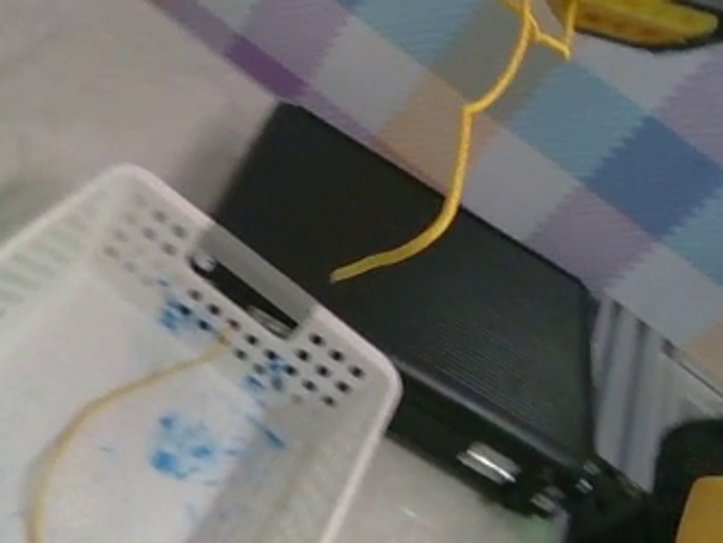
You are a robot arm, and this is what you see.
Input: distance camera the spot at pixel (x=645, y=459)
A. 345.2 centimetres B. 72.6 centimetres C. 158.3 centimetres D. 33.3 centimetres
Output: B
Input: distance camera the spot at pixel (x=682, y=103)
A. 113.3 centimetres B. 74.5 centimetres
Output: B
Input: distance camera the spot at pixel (x=174, y=270)
A. 193.3 centimetres B. 99.7 centimetres C. 51.4 centimetres D. 26.5 centimetres
Output: C
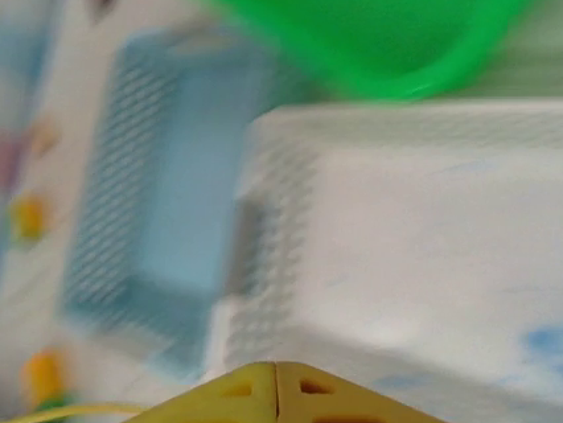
Input: distance camera the spot at pixel (x=494, y=303)
A. 35.1 centimetres B. 10.3 centimetres C. 5.6 centimetres D. 19.0 centimetres
Output: A
Input: distance camera the spot at pixel (x=12, y=44)
A. 280.8 centimetres B. 149.2 centimetres C. 528.4 centimetres D. 79.3 centimetres
Output: D
Input: distance camera the spot at pixel (x=492, y=7)
A. 28.6 centimetres B. 18.3 centimetres
Output: A
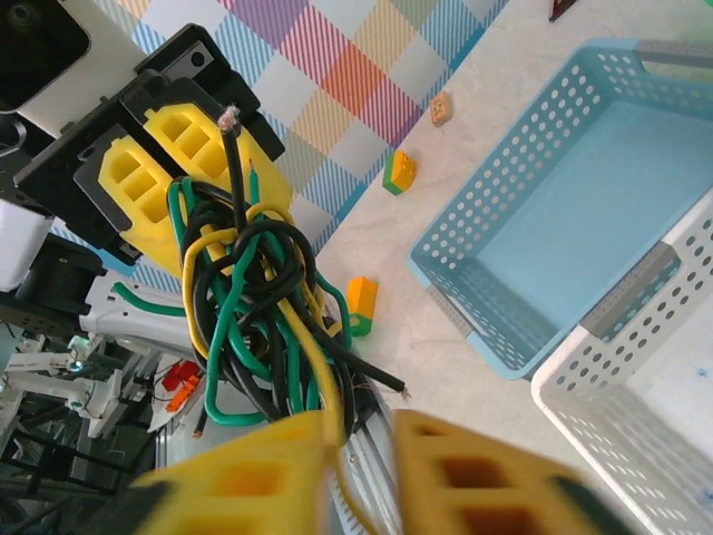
Input: distance camera the spot at pixel (x=480, y=86)
A. 39.1 centimetres B. 67.1 centimetres C. 22.8 centimetres
Output: B
Input: distance camera the spot at pixel (x=159, y=55)
A. 4.5 centimetres B. 9.1 centimetres C. 18.4 centimetres
Output: C
Input: distance camera the spot at pixel (x=72, y=444)
A. 679.9 centimetres B. 449.5 centimetres C. 196.5 centimetres D. 297.2 centimetres
Output: D
